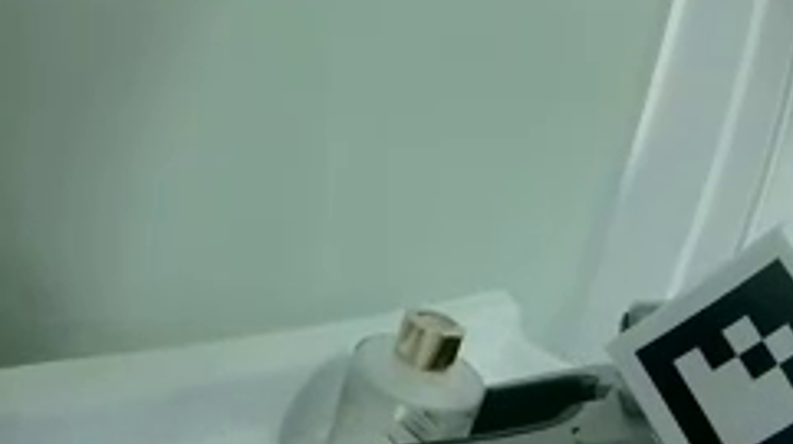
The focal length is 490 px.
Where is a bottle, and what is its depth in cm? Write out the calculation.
Pixel: (412, 386)
Edge pixels: (339, 394), (468, 367)
Size in pixels = √((468 - 339)² + (394 - 367)²) = 132 px
True size ≈ 6.2 cm
Distance = focal length · true size / size in pixels = 490 · 6.2 / 132 = 23.0 cm
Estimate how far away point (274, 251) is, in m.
0.42
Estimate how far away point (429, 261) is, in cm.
60.0
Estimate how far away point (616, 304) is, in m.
1.17
